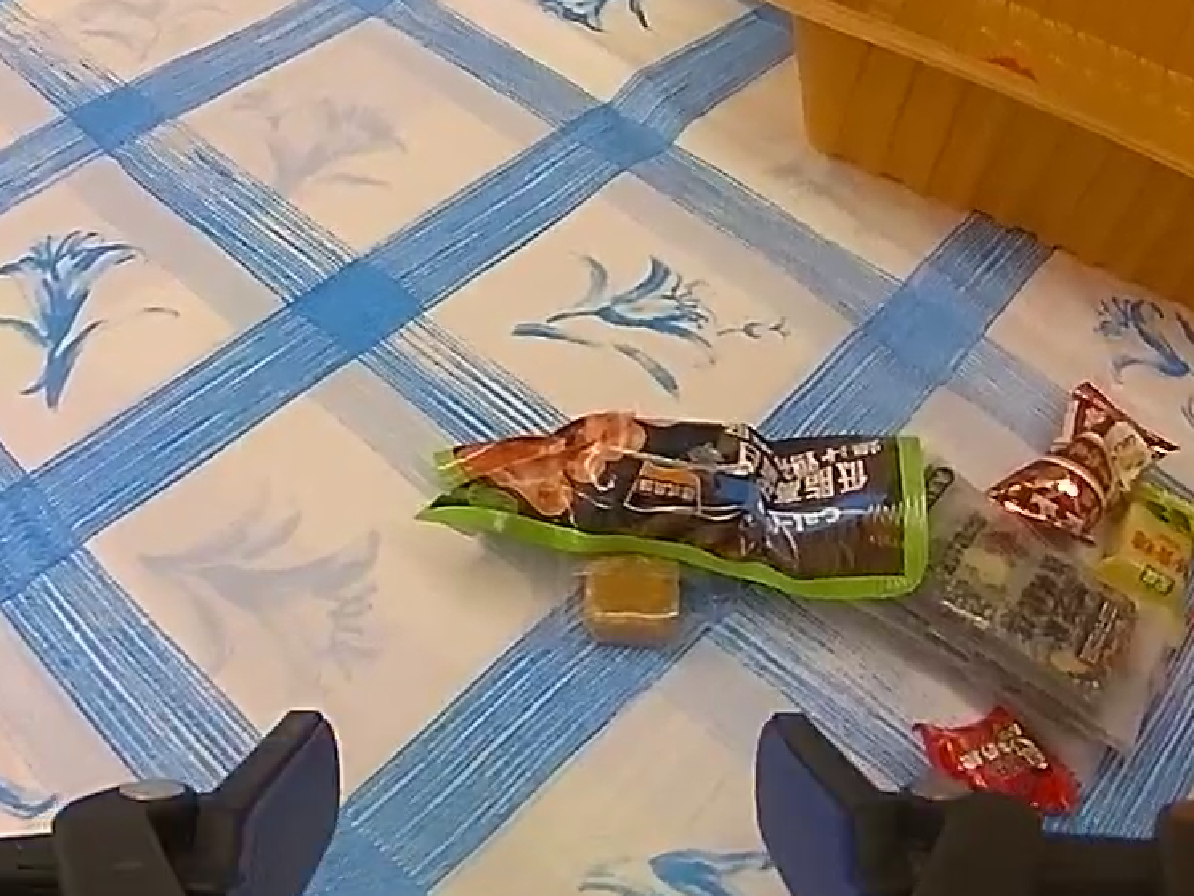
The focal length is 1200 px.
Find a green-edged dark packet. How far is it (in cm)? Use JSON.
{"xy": [827, 519], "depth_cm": 25.9}
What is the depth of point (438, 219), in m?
0.35
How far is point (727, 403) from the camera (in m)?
0.32
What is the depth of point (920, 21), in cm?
44.1
